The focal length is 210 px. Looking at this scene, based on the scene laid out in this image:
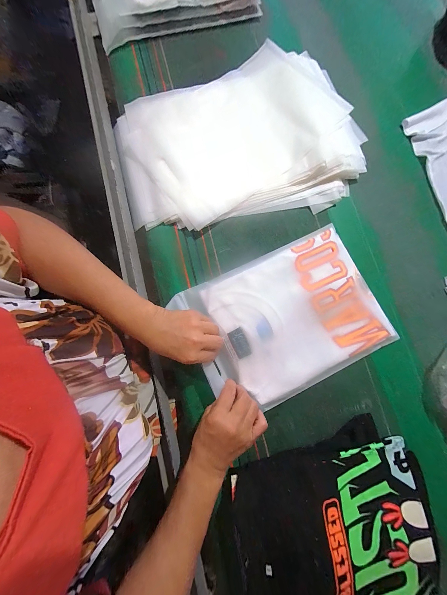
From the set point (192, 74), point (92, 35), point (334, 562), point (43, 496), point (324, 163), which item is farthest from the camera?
point (192, 74)

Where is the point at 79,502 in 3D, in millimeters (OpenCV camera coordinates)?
(-126, 180, 180)

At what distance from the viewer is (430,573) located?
288mm

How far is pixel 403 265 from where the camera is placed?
16.47 inches

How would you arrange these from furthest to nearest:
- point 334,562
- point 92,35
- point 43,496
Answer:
1. point 92,35
2. point 334,562
3. point 43,496

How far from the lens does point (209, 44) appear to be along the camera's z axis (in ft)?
1.682

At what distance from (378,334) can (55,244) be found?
1.721 ft

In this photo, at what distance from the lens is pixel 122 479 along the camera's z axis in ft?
0.741

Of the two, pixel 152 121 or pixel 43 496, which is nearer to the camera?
pixel 43 496

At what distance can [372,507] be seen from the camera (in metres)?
0.291

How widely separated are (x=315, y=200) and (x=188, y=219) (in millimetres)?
258

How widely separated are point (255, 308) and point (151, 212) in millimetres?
271

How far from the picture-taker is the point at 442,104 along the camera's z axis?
0.471 metres

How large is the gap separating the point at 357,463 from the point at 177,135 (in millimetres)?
658

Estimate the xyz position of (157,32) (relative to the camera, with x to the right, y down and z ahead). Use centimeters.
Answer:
(-14.8, -59.2, 46.1)

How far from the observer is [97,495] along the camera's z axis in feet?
0.647

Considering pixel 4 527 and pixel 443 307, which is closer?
pixel 4 527

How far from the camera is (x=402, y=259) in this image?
419 millimetres

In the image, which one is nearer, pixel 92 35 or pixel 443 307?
pixel 443 307

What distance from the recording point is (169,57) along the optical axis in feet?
1.655

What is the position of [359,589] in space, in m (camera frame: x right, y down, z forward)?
(0.182, 0.389, 0.275)

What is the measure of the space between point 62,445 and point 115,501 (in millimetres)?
94

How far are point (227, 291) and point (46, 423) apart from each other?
276 mm
